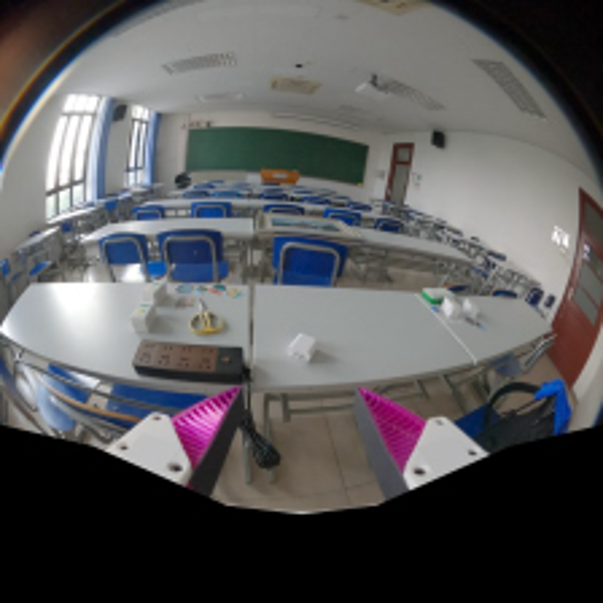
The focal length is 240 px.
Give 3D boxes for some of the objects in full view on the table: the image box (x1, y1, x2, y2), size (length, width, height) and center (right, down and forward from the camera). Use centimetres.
brown power strip: [132, 339, 245, 385]; [22.4, 6.7, 3.3]; [-21.6, 12.0, 39.8] cm
white box: [288, 334, 315, 361]; [5.3, 4.9, 2.5]; [0.3, 10.0, 49.8] cm

